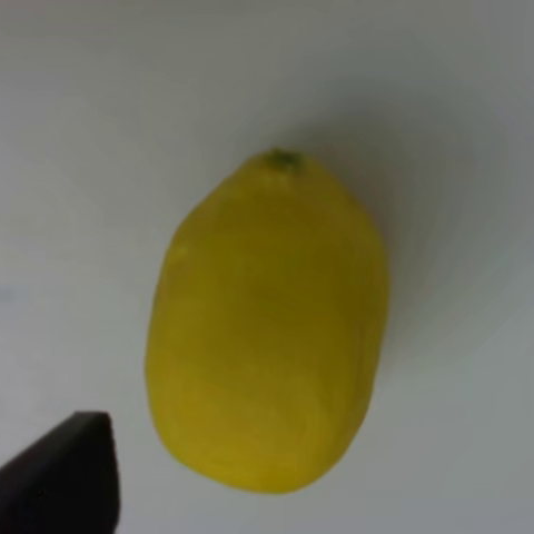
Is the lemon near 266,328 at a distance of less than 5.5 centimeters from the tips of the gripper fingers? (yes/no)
yes
